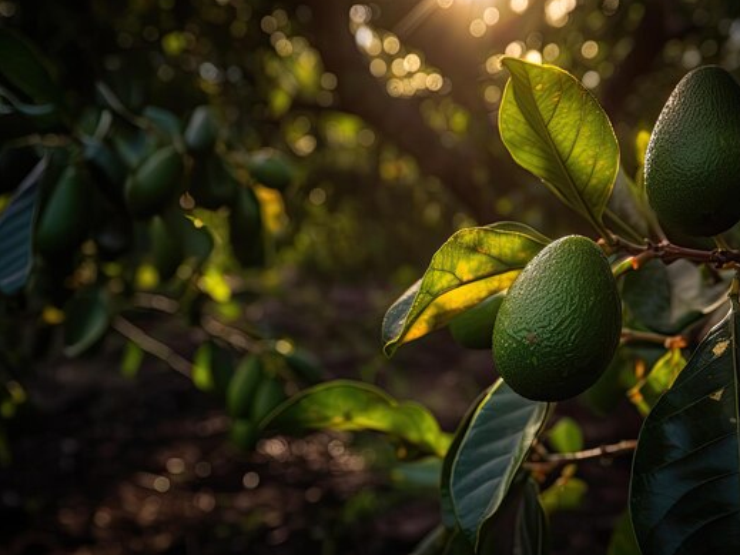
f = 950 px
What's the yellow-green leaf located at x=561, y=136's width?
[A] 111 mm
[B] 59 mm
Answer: B
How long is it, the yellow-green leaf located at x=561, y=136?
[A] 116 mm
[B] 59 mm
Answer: A
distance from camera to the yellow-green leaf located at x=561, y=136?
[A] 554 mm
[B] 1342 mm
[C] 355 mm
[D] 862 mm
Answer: A
